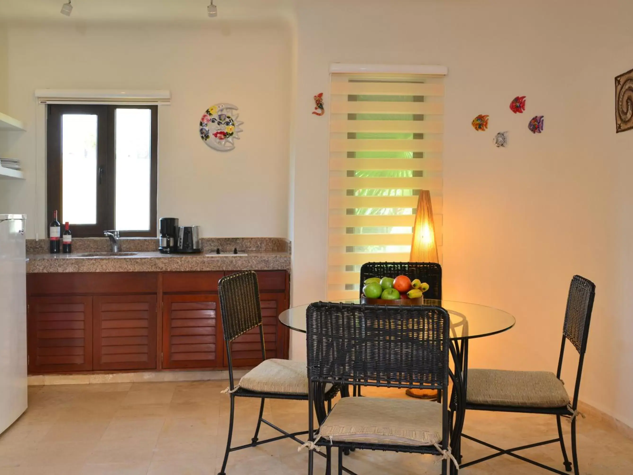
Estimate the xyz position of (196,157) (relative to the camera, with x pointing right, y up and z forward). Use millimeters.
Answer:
(-897, 596, 4313)

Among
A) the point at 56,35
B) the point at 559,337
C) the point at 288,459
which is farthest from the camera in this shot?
the point at 56,35

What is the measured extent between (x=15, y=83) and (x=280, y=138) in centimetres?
192

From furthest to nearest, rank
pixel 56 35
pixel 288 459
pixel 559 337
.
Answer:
pixel 56 35
pixel 559 337
pixel 288 459

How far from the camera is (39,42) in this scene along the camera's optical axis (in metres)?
4.17

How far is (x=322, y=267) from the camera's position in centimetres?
376

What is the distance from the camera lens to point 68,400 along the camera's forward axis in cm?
351

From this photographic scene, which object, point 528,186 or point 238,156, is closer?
point 528,186

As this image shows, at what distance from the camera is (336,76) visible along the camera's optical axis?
12.2ft

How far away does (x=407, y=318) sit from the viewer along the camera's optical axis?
183 cm

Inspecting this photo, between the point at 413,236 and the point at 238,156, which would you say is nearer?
the point at 413,236

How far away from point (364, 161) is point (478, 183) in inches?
29.7

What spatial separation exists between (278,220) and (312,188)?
0.71m

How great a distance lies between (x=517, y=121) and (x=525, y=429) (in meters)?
1.87

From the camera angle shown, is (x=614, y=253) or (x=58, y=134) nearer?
(x=614, y=253)

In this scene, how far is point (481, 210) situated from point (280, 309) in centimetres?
148

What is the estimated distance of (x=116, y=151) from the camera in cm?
427

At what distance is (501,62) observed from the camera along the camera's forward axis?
12.1ft

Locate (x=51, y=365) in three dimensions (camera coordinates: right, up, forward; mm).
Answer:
(-1708, -821, 3739)

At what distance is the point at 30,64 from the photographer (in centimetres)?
417

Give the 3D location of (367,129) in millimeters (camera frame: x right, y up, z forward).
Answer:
(329, 704, 3730)

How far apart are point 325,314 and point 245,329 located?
817mm

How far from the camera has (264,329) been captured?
3.88m
